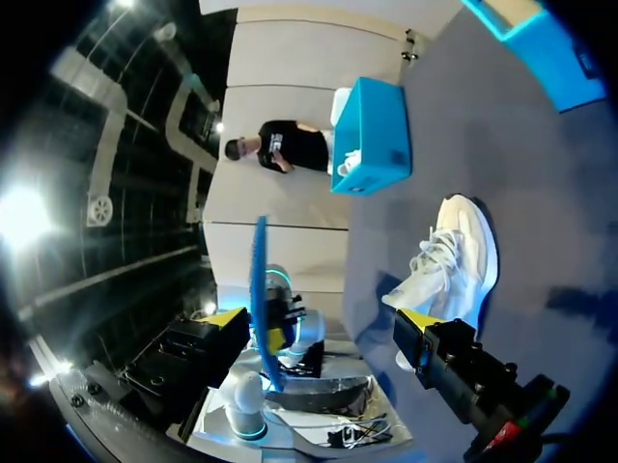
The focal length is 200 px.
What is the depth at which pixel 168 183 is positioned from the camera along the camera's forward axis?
387.4 cm

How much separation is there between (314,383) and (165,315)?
14.740 feet

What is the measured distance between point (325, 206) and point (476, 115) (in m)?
1.627

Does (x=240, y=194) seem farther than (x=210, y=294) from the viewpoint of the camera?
No

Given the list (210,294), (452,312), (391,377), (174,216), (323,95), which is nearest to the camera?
(452,312)

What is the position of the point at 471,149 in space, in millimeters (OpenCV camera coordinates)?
(260, -154, 258)

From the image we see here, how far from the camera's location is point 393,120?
457mm

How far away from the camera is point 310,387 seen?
2.092 metres

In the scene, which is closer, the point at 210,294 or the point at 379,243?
the point at 379,243

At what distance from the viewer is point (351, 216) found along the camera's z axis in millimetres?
1014

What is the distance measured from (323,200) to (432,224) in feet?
4.946

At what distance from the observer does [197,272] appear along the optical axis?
531.4cm

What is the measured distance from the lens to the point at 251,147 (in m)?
1.521

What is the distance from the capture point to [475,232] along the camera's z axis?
8.74 inches

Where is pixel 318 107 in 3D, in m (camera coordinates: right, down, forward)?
(-0.039, -1.284, 1.713)

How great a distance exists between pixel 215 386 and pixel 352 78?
7.565ft

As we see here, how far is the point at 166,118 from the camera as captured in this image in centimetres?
314.1

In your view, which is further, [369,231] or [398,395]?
[369,231]

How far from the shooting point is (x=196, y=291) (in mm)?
5249

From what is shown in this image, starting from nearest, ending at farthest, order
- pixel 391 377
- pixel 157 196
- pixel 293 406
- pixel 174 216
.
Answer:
pixel 391 377 → pixel 293 406 → pixel 157 196 → pixel 174 216

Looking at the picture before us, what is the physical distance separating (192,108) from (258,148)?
4714 mm

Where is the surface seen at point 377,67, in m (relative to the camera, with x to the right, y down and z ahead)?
(0.572, -1.777, 1.501)

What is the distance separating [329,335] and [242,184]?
178.6 cm
